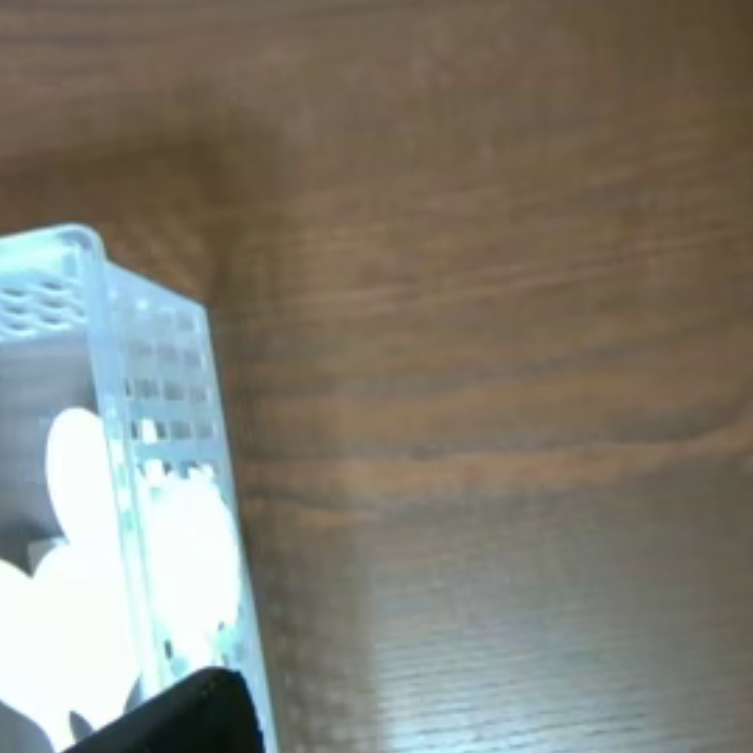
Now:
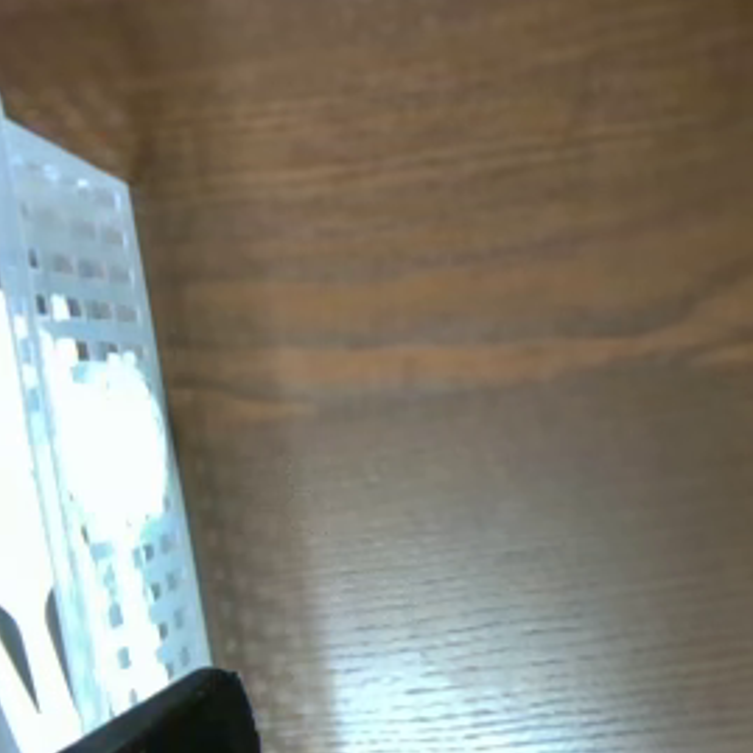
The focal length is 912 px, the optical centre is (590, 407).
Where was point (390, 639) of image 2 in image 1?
[455, 742]
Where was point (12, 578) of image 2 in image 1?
[92, 687]
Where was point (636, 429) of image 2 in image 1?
[692, 530]
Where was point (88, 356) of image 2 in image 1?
[172, 475]
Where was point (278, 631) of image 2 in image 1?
[346, 735]
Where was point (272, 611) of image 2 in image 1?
[341, 715]
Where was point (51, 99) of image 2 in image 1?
[136, 232]
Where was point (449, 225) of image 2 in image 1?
[507, 337]
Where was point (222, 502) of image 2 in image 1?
[292, 608]
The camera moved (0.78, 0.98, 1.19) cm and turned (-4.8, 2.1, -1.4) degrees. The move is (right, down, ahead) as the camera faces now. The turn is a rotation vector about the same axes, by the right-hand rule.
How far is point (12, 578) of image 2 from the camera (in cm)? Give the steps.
Same point in image 1: (92, 687)
Lens distortion: small
Without the rotation = (92, 687) rotated by (4.8, -2.1, 1.4) degrees = (53, 598)
Shift in x = 53 - 12 = 41 px
Pixels from centre = 53 - 590 = -537 px
Depth = (focal length * move right - pixels from centre * move ahead) / shift = (912 * 0.78 - (-537) * 1.19) / 41 = (711.36 - (-639.03)) / 41 = 1350.39 / 41 = 32.9 cm
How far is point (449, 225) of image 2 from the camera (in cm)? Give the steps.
Same point in image 1: (507, 337)
Lens distortion: small
Without the rotation = (507, 337) rotated by (4.8, -2.1, 1.4) degrees = (475, 257)
Shift in y = 257 - 225 = 32 px
Pixels from centre = 257 - 407 = -150 px
Depth = (focal length * move down - pixels from centre * move ahead) / shift = (912 * 0.98 - (-150) * 1.19) / 32 = (893.76 - (-178.5)) / 32 = 1072.26 / 32 = 33.5 cm
